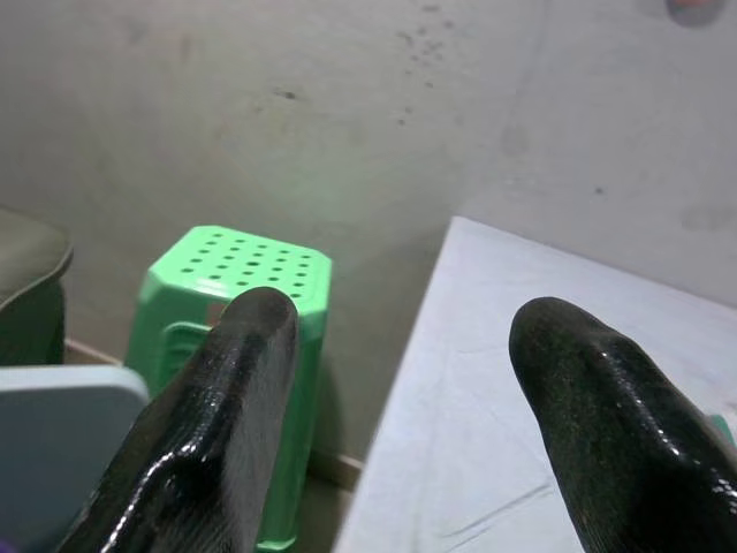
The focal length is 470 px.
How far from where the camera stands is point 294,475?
0.777 m

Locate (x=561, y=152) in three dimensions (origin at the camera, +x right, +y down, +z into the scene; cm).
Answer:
(33.9, -22.0, 85.8)

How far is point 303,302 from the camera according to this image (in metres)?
0.695

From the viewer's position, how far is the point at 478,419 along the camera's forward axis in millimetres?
285

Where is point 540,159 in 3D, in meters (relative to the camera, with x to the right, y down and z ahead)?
(0.302, -0.208, 0.862)

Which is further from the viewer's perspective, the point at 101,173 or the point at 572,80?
the point at 101,173

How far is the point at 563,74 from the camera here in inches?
33.06

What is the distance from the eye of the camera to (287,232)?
95.4cm

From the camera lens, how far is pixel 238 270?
0.727 meters

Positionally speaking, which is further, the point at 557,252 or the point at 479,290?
the point at 557,252

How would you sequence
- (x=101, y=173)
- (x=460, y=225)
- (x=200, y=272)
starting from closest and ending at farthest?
(x=200, y=272)
(x=460, y=225)
(x=101, y=173)

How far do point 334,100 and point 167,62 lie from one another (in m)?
0.334

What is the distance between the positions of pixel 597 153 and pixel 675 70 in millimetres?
192

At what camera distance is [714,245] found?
0.859 metres

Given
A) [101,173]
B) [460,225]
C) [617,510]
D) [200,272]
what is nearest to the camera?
[617,510]

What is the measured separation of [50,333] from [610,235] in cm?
97.5

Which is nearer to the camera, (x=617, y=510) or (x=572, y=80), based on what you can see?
(x=617, y=510)

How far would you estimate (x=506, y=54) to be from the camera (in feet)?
2.738

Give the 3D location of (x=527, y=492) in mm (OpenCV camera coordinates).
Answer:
(77, 111, 236)

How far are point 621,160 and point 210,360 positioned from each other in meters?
0.941

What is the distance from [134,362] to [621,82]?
0.935m

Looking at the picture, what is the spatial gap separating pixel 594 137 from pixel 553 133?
75 millimetres

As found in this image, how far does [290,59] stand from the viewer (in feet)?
2.818
